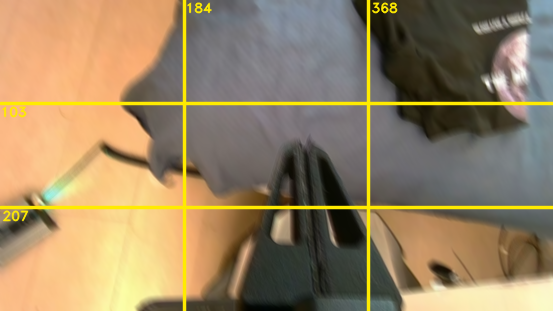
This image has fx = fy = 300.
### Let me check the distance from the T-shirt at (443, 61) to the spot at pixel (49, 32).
About 113.0 centimetres

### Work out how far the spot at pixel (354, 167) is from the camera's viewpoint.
About 40.0 centimetres

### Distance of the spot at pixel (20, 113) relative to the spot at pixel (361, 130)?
About 101.9 centimetres

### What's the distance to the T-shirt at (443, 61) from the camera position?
About 39.0 centimetres

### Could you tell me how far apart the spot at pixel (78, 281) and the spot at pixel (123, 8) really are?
About 88.6 centimetres

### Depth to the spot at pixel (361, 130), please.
About 38.5 centimetres

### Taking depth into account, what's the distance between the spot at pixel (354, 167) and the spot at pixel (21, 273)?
About 95.6 centimetres

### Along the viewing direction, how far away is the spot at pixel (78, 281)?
About 83.6 centimetres

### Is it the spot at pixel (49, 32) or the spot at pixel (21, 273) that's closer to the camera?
The spot at pixel (21, 273)

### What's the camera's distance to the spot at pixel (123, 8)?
About 103.4 centimetres

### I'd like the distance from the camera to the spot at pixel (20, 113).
About 89.4 centimetres

